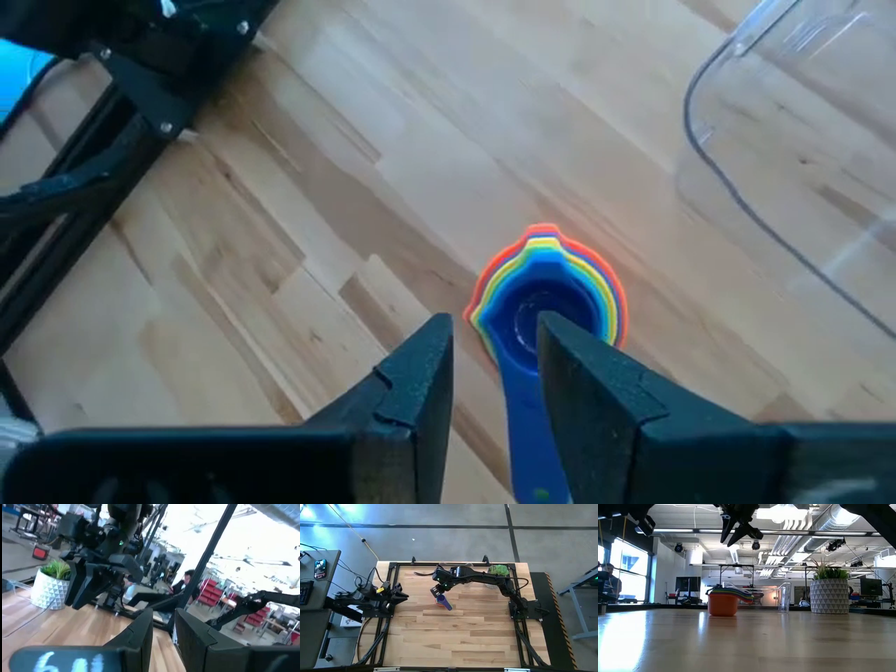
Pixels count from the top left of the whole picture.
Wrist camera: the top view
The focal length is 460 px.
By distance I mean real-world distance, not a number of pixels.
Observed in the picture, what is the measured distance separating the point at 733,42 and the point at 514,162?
0.15 metres

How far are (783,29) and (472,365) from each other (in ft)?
0.95

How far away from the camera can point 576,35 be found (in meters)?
0.31

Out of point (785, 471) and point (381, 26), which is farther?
point (381, 26)

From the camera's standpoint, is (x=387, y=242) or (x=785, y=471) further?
(x=387, y=242)

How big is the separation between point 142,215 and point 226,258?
10.7 centimetres

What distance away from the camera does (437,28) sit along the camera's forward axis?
1.131ft

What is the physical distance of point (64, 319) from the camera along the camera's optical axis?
434mm

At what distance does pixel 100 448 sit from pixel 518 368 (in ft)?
0.71

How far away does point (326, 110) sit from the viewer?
0.37 meters

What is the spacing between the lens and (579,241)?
11.94 inches

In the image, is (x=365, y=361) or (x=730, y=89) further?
(x=365, y=361)

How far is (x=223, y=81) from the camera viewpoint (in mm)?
398

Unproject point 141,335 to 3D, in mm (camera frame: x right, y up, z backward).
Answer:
(-284, -73, -405)

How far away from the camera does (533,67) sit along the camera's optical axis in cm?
32.1

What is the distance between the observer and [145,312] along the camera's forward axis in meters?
0.41

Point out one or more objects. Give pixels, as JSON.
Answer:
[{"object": "clear rectangular plastic basket", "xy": [798, 155]}]

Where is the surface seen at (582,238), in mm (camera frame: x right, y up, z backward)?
(84, 10, -303)
